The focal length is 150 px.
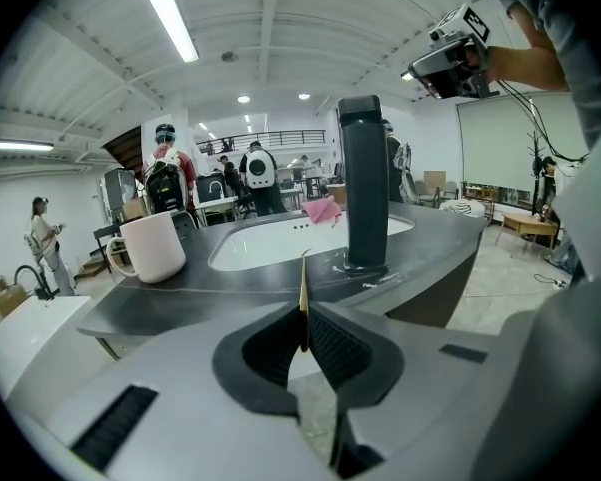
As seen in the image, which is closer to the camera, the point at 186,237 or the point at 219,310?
the point at 219,310

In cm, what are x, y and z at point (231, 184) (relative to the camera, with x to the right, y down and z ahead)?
(-132.5, -106.0, 262.8)

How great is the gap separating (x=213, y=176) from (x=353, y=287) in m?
3.031

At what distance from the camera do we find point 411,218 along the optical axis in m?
0.317

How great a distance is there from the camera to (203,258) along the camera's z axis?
9.90 inches

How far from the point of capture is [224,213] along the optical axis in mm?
2337

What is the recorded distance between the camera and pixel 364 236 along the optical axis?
0.141 meters

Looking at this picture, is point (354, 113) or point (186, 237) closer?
point (354, 113)

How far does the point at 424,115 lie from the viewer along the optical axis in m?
2.323

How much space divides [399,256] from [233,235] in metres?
0.392

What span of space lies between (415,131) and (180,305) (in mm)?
4957

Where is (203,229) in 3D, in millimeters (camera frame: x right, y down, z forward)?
(-340, -35, 477)

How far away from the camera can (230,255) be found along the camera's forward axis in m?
0.287

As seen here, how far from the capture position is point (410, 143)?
300.2 centimetres

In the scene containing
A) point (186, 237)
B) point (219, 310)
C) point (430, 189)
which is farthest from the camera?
point (430, 189)

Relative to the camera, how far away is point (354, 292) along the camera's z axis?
129mm

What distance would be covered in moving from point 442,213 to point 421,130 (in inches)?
171.79

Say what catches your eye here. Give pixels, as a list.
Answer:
- handle (303, 304)
- cup (150, 245)
